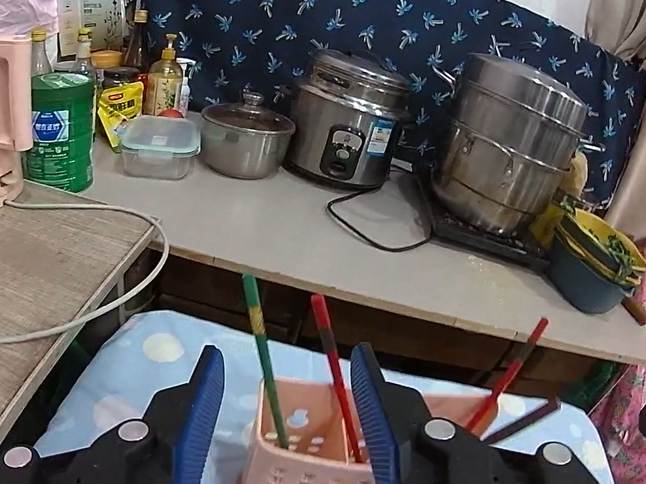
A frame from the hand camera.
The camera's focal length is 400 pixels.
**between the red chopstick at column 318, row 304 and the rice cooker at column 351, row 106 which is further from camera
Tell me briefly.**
The rice cooker is deeper.

